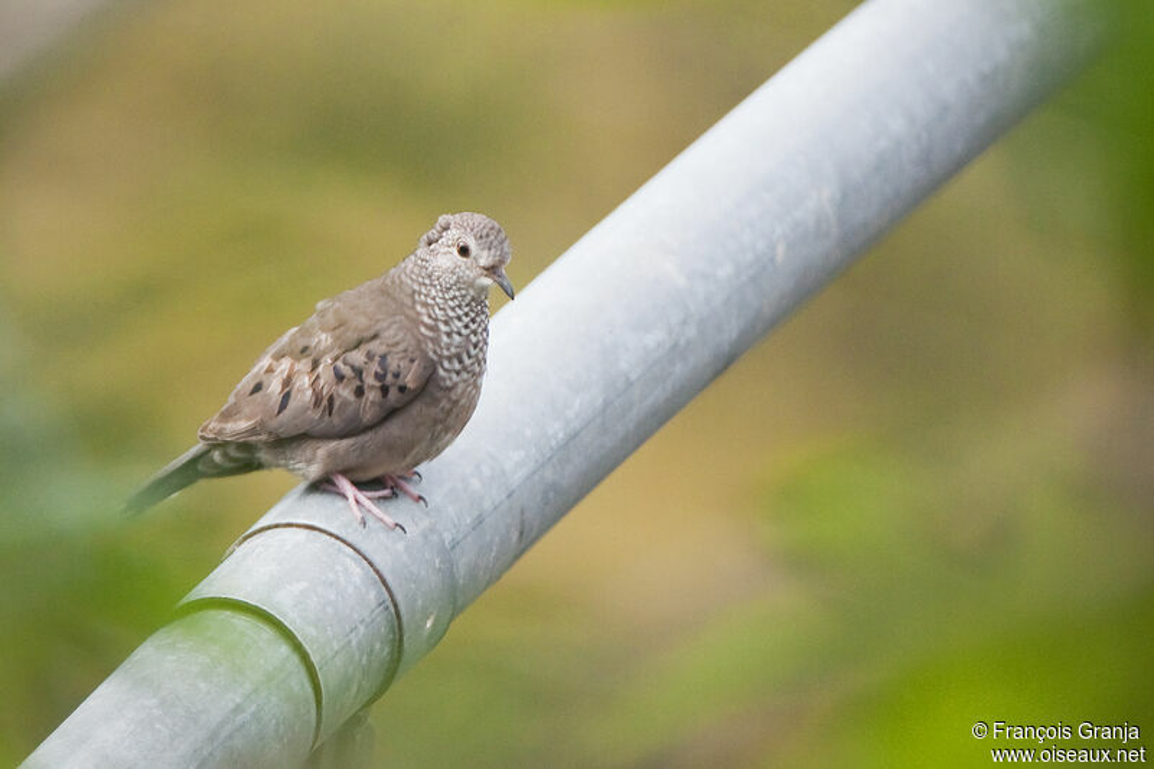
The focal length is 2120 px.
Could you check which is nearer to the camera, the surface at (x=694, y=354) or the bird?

surface at (x=694, y=354)

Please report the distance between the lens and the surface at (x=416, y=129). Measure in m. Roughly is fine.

0.34

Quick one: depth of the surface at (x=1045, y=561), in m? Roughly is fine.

0.31

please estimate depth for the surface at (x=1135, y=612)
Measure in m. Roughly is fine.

0.31

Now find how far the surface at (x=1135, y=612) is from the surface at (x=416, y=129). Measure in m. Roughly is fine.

0.13

